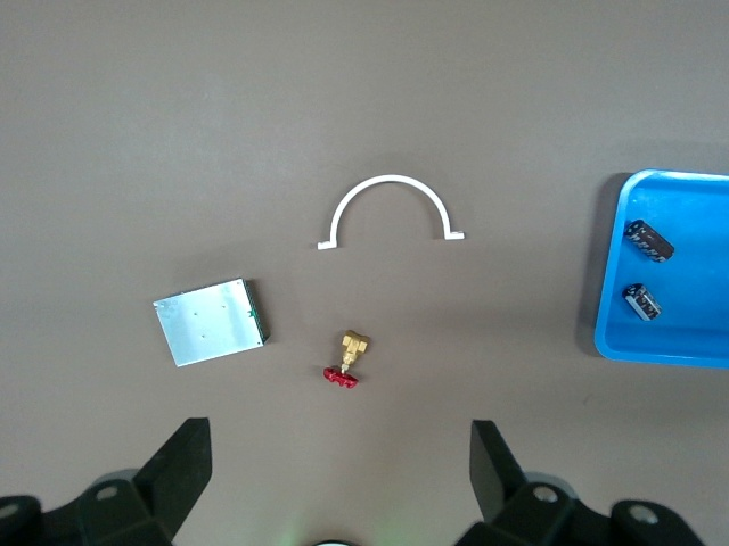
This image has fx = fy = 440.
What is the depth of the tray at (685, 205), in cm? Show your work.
Physical span ~ 26.5 cm
Edges: (660, 363), (672, 172)
Span in pixels = sqrt((672 - 660)**2 + (363 - 172)**2) = 191 px
Depth = focal length * physical span / span in pixels = 440 * 26.5 / 191 = 61.0 cm
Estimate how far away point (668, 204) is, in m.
0.607
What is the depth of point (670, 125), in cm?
58.7
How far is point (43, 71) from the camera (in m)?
0.583
